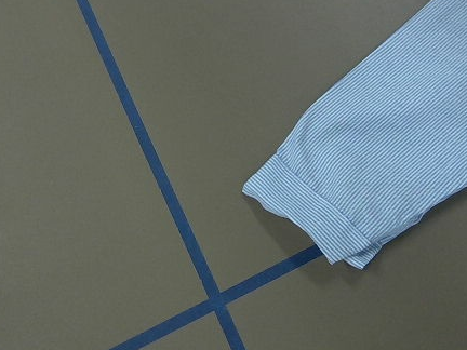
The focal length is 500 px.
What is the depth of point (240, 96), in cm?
44.4
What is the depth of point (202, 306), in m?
0.394
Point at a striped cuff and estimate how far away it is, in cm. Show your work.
Position in the image: (280, 190)
Edge pixels: (258, 172), (364, 264)
Size in the image = √((364 - 258)² + (264 - 172)²) = 140 px
True size ≈ 11.0 cm
Distance from the camera = focal length · true size / size in the image = 500 · 11.0 / 140 = 39.3 cm
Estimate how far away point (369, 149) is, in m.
0.418
